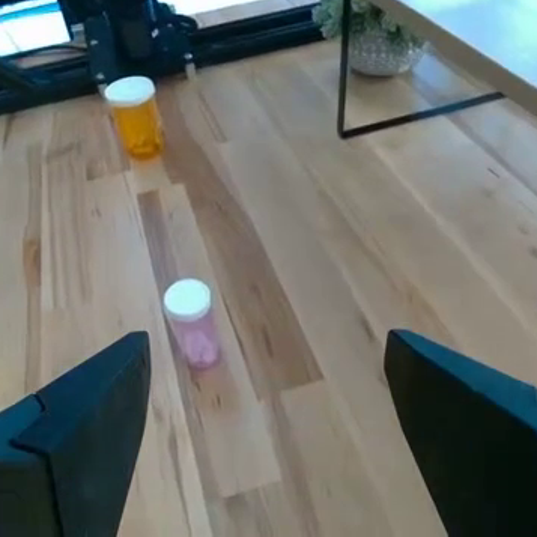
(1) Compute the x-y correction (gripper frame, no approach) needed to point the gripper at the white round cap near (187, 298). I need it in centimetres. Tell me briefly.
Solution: You'd move 3.5 cm to the left and 5.8 cm down.
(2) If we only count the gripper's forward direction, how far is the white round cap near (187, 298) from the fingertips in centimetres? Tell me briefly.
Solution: Looks like 15.6 cm.
